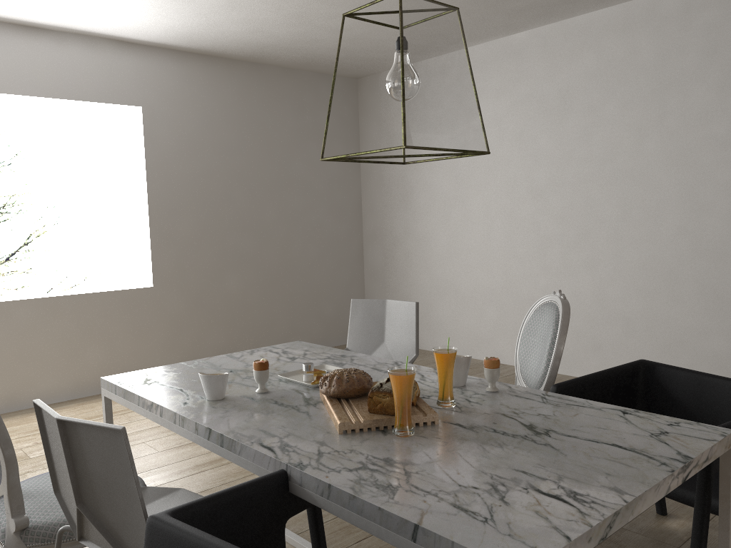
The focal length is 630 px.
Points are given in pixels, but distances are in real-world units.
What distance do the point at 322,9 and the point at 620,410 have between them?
3.01 meters

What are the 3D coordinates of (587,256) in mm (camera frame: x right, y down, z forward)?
(1459, -115, 4168)

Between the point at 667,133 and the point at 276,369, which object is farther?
the point at 667,133

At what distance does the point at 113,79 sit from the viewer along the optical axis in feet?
14.0

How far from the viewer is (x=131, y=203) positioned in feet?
15.7

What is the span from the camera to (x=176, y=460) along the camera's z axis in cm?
301

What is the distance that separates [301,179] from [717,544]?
403cm

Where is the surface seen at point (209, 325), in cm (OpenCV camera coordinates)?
(-119, 39, 481)

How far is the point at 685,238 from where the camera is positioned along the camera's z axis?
3694mm

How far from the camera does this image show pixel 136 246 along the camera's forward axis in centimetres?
483

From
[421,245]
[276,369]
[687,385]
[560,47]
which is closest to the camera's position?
[687,385]

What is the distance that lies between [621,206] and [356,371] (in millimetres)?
2783

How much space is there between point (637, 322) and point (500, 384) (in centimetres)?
234

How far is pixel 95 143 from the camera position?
15.1 feet

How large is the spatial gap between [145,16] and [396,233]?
2.60m

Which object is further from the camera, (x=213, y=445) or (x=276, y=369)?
(x=276, y=369)

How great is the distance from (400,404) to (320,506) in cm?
32

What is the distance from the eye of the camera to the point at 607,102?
3.98 meters

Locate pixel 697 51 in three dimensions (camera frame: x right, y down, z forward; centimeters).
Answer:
(187, -126, 356)

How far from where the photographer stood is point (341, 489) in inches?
49.4

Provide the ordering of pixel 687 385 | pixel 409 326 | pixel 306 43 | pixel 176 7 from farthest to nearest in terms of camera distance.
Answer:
pixel 306 43 → pixel 176 7 → pixel 409 326 → pixel 687 385

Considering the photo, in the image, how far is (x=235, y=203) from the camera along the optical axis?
16.2 ft
